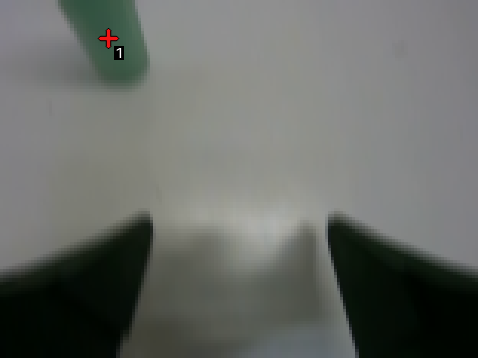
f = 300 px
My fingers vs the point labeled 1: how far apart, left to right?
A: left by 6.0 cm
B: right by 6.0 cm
A
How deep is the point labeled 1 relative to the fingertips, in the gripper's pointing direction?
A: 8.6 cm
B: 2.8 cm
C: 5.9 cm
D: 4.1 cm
C
